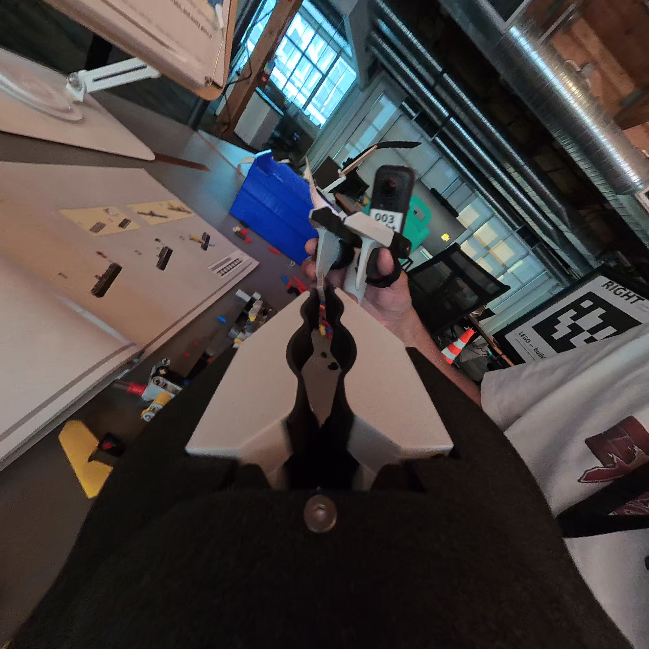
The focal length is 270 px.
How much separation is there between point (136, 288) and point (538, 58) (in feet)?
12.989

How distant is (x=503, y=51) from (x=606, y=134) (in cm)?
127.6

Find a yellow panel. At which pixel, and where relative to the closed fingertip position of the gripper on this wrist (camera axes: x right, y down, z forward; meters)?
(82, 453), offset (-0.118, 0.077, -0.020)

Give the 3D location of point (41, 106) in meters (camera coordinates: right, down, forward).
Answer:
(-0.310, -0.239, 0.299)

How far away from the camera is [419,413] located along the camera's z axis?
7.3 cm

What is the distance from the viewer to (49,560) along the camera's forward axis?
0.110 metres

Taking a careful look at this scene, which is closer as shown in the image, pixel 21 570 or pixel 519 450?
pixel 21 570

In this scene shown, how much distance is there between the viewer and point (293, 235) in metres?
0.495

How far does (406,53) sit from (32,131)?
5934 mm

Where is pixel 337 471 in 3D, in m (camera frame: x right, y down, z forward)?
(0.011, 0.125, 0.230)

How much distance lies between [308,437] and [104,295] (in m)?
0.197

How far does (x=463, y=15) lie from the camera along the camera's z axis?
102.55 inches

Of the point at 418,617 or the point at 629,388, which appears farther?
the point at 629,388

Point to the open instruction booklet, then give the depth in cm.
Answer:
[105, 281], 21.0 cm

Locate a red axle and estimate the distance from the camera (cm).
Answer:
(137, 389), 16.0 cm

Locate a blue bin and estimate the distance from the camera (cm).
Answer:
[273,210], 46.9 cm

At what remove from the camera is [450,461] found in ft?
0.205

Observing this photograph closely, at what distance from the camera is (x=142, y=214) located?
30.0 cm

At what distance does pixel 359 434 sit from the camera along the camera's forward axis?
6.9 centimetres

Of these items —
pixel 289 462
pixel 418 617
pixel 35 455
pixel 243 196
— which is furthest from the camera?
pixel 243 196

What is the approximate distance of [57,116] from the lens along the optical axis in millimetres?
308
